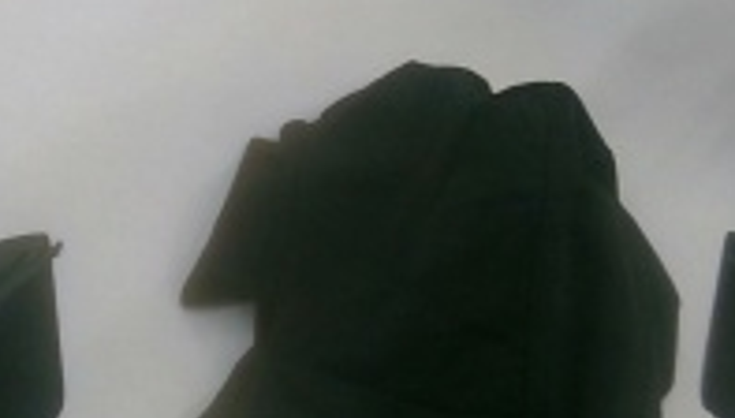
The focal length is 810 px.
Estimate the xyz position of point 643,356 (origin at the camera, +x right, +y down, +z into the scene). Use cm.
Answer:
(8.5, 4.6, 26.1)

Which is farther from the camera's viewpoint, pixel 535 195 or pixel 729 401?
pixel 535 195

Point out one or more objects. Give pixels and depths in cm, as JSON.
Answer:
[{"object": "cloth", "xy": [457, 341], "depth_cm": 25.1}]

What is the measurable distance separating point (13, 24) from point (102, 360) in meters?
0.200

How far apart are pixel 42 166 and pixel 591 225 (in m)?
0.234

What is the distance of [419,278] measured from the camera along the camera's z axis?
0.257m

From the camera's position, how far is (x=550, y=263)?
247 millimetres

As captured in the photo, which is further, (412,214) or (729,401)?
(412,214)

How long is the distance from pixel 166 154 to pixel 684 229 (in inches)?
9.33

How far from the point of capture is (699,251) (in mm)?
372

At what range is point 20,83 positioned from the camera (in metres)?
0.376

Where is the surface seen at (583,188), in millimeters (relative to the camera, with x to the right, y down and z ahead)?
(64, -6, 250)

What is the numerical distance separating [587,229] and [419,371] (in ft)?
0.218

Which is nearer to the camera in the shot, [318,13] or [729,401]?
[729,401]

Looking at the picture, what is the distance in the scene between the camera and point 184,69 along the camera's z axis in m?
0.398

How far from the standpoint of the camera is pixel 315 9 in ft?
1.439

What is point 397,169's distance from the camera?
28.9 centimetres

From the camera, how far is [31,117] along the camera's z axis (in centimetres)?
36.5
